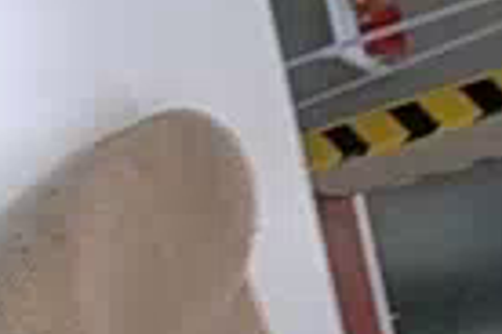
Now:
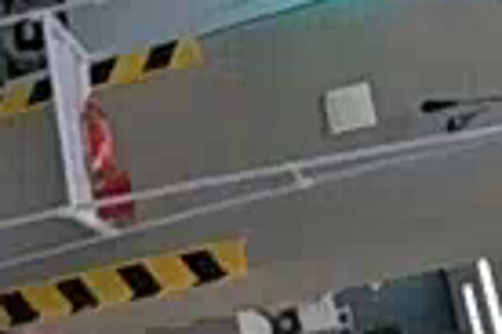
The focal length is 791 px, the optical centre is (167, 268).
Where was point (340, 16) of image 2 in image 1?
out of view
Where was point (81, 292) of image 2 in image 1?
[351, 138]
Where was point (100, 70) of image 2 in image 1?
out of view
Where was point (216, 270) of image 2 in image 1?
out of view
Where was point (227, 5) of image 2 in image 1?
out of view
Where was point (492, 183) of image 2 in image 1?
out of view
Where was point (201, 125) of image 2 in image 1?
out of view
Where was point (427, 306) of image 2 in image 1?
out of view
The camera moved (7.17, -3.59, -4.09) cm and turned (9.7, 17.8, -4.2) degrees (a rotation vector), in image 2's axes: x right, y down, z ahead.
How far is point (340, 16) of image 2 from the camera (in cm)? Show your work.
Match in image 1: out of view, so can't triangulate
Estimated depth ≈ 215.9 cm
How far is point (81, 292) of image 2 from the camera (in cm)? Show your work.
Match in image 1: (351, 138)
Lens distortion: small
Without the rotation = (351, 138) rotated by (-9.7, -17.8, 4.2) degrees = (105, 280)
Parallax in x = 105 - 81 = 24 px
Pixels from centre = 105 - 167 = -62 px
Depth = (focal length × move right - pixels from centre × move ahead) / parallax = (791 × 7.17 - (-62) × (-4.09)) / 24 = (5671.47 - 253.58) / 24 = 5417.89 / 24 = 225.7 cm
